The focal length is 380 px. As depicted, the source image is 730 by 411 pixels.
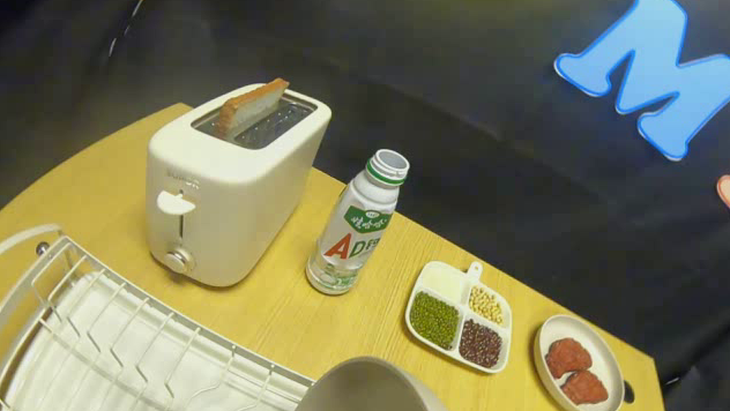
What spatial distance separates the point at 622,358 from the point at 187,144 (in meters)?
0.789

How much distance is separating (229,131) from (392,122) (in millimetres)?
357

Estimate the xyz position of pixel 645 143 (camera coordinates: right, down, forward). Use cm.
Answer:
(48.9, -16.5, 55.3)

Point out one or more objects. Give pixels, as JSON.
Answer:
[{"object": "wire dish rack", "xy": [102, 381]}]

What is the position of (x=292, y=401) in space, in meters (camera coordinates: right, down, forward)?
(-0.077, 0.195, 0.299)

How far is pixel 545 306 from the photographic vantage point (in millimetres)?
570

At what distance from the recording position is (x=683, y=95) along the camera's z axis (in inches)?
18.97

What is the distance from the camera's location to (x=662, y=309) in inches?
27.77

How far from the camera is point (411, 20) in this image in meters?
0.539

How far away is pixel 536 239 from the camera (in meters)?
0.711

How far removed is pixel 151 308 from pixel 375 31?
531 millimetres

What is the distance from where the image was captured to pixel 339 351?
0.373 m

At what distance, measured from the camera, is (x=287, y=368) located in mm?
314

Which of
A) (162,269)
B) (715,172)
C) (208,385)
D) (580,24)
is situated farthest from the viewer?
(715,172)

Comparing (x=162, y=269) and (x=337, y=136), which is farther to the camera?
(x=337, y=136)

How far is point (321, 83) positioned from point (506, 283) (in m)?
0.504

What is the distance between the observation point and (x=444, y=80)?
0.588 metres

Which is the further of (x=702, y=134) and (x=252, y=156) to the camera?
(x=702, y=134)
